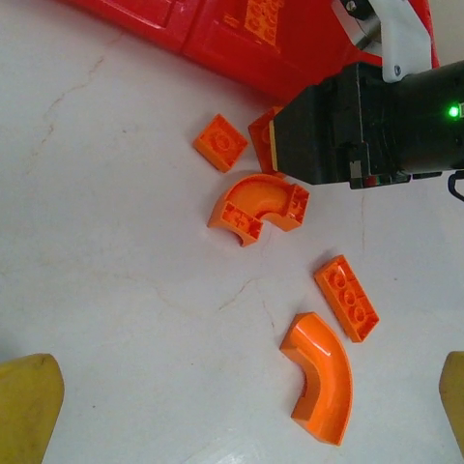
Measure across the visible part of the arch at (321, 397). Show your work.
Actual size ≈ 8.8 cm
Opposite edges: (308, 312), (329, 443)
Apparent size = √((329 − 308)² + (443 − 312)²) = 133 px
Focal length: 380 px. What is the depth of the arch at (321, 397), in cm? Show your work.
Distance from the camera = focal length × actual size ÷ apparent size = 380 × 8.8 ÷ 133 = 25.1 cm
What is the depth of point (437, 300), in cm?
39.3
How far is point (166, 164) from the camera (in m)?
0.26
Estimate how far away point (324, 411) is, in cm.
25.8
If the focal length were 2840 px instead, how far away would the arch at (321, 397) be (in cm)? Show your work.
Distance from the camera = focal length × actual size ÷ apparent size = 2840 × 8.8 ÷ 133 = 187.9 cm
